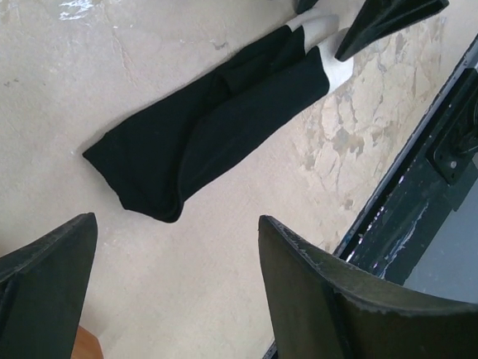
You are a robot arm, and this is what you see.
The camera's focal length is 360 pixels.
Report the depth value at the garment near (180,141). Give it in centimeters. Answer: The camera is 29.2 centimeters from the garment near (180,141).
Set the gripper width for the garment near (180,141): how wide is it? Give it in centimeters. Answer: roughly 7.8 centimeters
